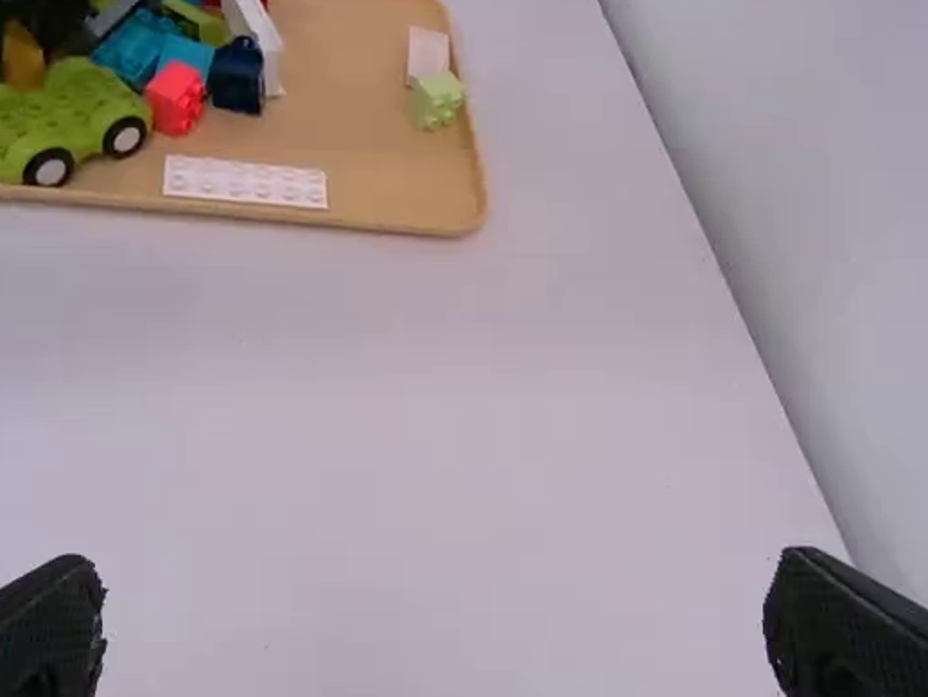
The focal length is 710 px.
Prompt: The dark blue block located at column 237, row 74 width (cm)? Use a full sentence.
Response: To fit around the dark blue block located at column 237, row 74, the fingers should spread 3.5 cm.

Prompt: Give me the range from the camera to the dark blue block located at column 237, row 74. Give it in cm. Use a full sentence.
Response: The distance from the camera to the dark blue block located at column 237, row 74 is 44.5 cm.

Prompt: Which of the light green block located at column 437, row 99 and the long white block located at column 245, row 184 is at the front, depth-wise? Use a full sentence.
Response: Of the light green block located at column 437, row 99 and the long white block located at column 245, row 184, the lower depth value goes to the long white block.

